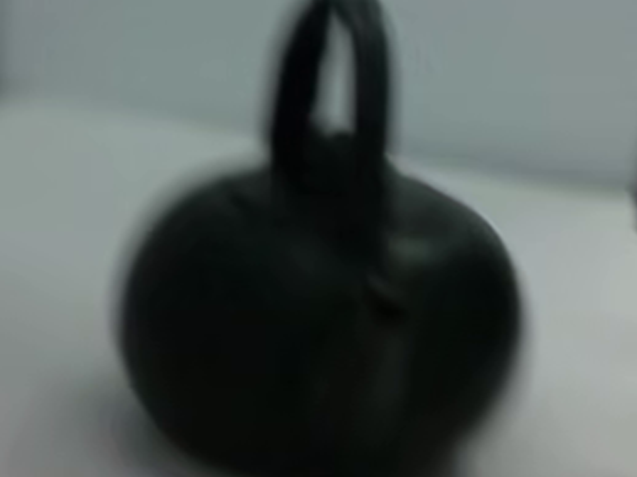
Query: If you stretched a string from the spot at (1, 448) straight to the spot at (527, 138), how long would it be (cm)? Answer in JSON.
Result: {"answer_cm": 46}
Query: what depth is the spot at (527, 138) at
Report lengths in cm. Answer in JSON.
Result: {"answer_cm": 86}
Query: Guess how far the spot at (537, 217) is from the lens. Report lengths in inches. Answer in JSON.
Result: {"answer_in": 31}
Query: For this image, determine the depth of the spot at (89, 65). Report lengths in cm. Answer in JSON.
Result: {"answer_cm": 90}
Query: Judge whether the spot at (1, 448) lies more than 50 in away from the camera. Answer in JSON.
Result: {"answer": false}
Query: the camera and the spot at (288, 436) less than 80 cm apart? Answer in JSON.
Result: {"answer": true}
